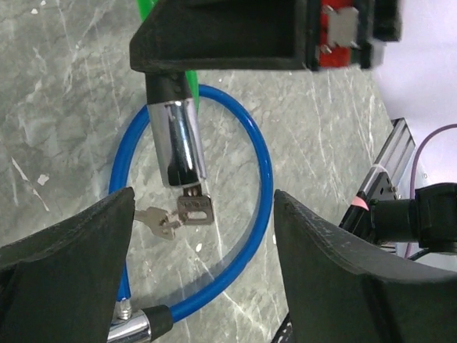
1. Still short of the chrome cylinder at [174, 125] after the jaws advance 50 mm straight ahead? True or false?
False.
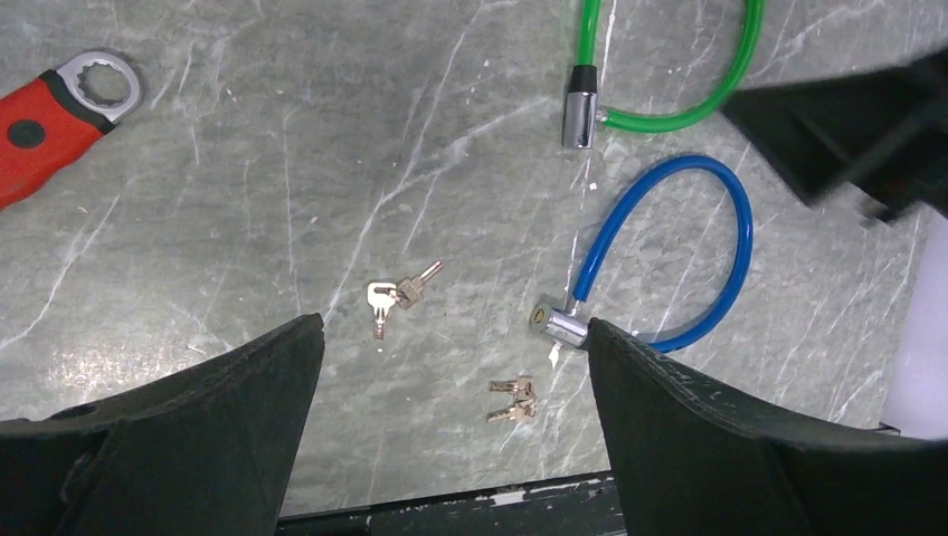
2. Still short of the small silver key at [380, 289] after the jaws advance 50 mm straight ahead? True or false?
True.
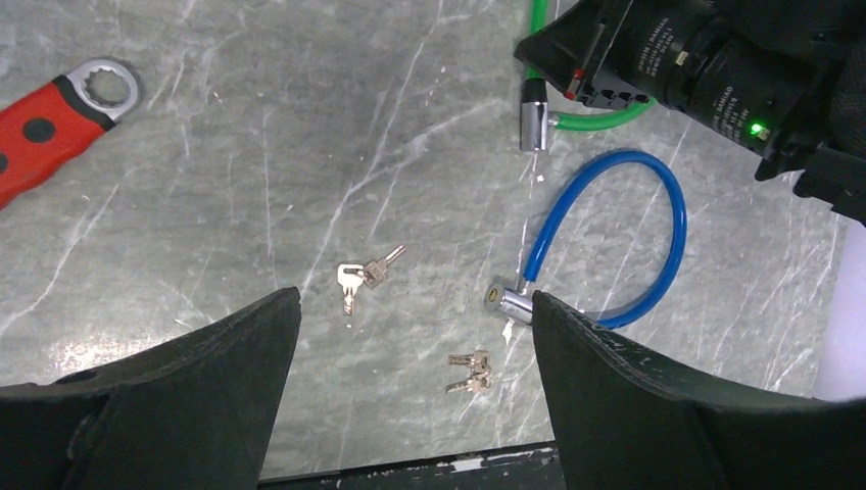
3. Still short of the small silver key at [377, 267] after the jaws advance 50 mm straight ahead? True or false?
True.
